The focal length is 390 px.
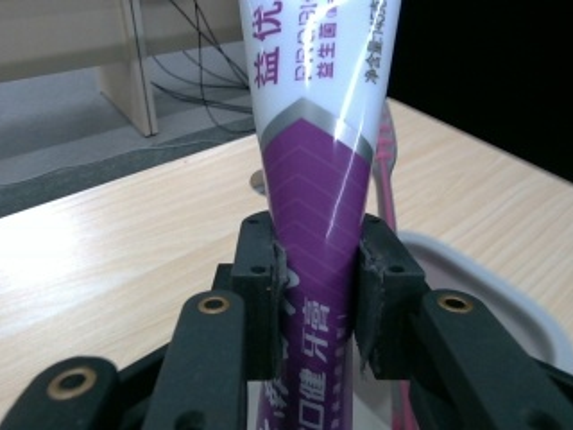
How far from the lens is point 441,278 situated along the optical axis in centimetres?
15.4

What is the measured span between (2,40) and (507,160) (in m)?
1.417

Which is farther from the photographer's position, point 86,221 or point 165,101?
point 165,101

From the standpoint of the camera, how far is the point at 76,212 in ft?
1.043

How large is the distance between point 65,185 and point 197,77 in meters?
0.960

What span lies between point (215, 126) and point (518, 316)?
5.810ft

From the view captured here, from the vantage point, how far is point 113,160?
1.532 meters

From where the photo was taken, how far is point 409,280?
69 mm

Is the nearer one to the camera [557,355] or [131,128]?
[557,355]

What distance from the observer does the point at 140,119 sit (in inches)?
64.90

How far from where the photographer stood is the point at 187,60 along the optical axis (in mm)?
2044

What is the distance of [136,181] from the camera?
356 millimetres

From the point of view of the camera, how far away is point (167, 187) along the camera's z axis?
354mm

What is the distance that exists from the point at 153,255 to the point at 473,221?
0.276m

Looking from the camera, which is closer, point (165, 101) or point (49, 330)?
point (49, 330)

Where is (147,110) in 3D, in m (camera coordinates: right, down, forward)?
(-0.573, -0.433, 1.593)

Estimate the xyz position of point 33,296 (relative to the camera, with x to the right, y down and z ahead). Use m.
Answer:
(-0.167, 0.054, 0.251)

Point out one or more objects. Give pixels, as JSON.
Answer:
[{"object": "pink toothbrush", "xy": [387, 192]}]
